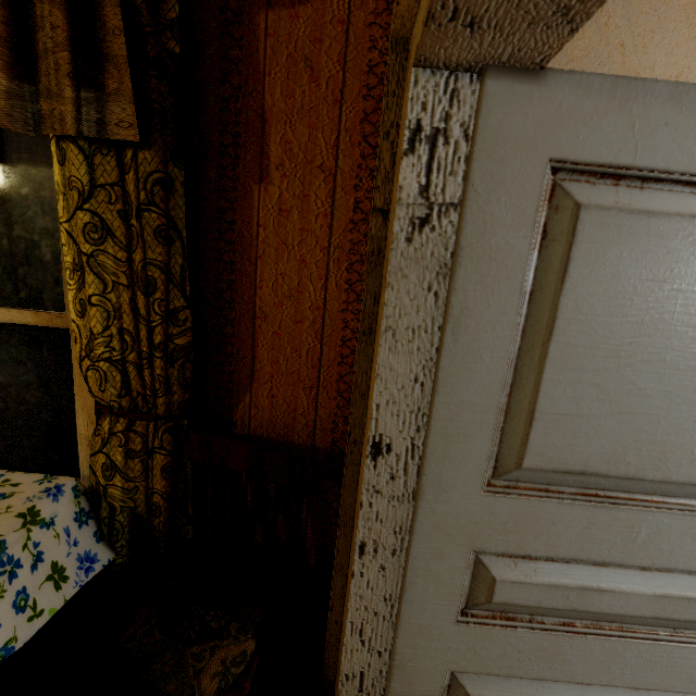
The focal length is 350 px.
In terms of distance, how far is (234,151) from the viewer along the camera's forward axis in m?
1.22

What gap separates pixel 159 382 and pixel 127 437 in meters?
0.28

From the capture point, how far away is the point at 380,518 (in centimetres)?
84

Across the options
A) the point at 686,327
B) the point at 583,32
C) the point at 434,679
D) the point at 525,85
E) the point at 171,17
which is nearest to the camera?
the point at 525,85

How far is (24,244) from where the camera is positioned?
1360mm

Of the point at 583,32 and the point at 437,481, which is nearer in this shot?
the point at 437,481

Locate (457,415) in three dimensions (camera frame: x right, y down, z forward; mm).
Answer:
(235, 146, 748)

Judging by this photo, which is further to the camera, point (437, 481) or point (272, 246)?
point (272, 246)

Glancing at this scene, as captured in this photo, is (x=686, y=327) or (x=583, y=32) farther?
(x=583, y=32)

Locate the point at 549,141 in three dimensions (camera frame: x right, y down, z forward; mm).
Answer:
(367, -375, 633)

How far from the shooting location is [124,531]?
137 cm

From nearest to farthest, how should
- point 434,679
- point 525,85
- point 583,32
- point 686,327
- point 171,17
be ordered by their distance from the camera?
point 525,85 < point 686,327 < point 434,679 < point 171,17 < point 583,32

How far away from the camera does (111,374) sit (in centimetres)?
122

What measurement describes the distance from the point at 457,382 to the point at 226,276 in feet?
3.17

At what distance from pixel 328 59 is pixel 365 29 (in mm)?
148

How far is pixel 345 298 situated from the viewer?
133 cm

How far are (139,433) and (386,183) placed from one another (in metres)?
1.24

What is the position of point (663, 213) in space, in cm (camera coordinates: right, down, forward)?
(60, -25, 66)

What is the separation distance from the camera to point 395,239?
70 cm

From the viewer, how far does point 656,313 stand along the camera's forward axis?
0.70 meters

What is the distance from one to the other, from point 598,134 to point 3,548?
1.79 metres

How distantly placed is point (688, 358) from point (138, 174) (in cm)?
149

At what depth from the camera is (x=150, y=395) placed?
1.27 meters
